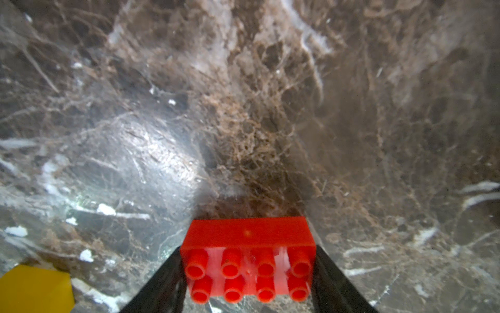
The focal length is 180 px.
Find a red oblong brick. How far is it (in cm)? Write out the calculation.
Pixel: (249, 244)
Edge pixels: (182, 262), (314, 258)
Size in pixels = √((314 − 182)² + (262 − 258)²) = 132 px
Physical size ≈ 5.9 cm
Distance from the camera = focal length × physical size ÷ size in pixels = 180 × 5.9 ÷ 132 = 8.0 cm
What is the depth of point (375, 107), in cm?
7.8
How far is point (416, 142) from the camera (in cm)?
8.4
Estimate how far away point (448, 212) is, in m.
0.097
